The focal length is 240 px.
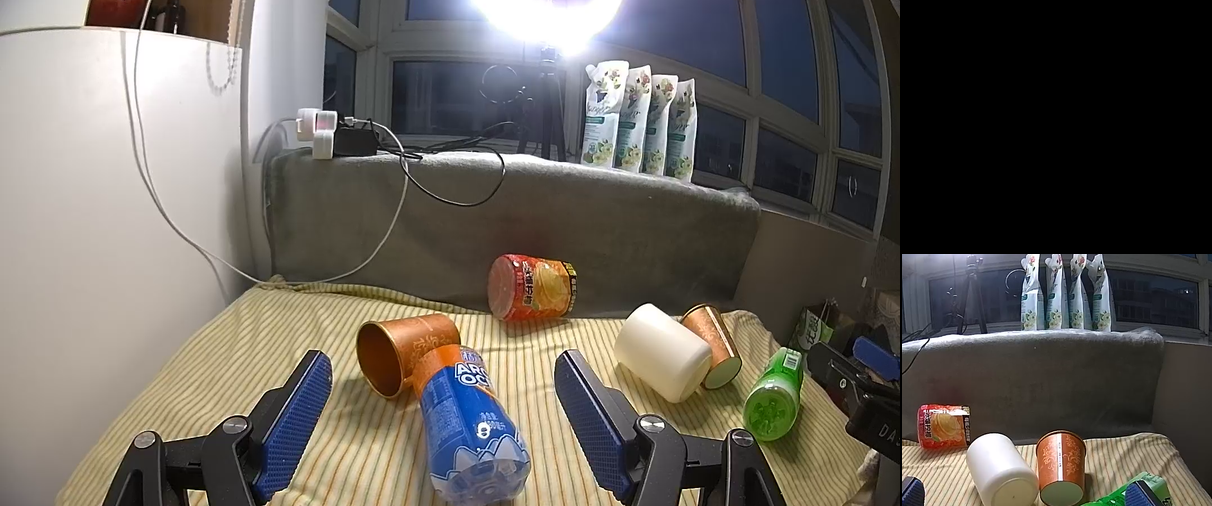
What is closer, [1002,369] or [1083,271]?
[1002,369]

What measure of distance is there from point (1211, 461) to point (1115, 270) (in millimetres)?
1013

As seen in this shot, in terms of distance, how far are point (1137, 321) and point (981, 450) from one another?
1.185 m

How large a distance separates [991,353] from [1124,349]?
254 millimetres

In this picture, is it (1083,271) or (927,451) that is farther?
(1083,271)

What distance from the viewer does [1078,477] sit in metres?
0.266

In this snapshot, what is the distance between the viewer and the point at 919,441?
0.371 meters

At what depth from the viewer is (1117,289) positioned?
120.8 cm

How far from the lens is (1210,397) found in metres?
0.495

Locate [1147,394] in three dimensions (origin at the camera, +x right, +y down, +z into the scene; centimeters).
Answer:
(19.0, 2.5, 48.7)

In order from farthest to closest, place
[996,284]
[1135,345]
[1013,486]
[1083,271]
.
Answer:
[996,284] → [1083,271] → [1135,345] → [1013,486]

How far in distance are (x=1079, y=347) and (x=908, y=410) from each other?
378mm

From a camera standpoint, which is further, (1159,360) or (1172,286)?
(1172,286)

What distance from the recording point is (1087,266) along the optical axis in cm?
59.2

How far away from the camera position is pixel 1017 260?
1112 millimetres

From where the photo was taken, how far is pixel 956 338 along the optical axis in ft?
1.464

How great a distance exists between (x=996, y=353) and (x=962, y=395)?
11.1 cm

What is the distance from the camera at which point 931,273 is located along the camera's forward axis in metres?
1.076

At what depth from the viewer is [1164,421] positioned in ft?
1.655

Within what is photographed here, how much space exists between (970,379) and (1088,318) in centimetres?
34.5

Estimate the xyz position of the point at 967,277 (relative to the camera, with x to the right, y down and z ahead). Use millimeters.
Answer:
(-201, -249, 514)

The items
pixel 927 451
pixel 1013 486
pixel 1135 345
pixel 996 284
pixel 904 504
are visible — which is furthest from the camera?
pixel 996 284

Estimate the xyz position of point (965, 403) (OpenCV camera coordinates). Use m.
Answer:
(-0.183, 0.045, 0.463)
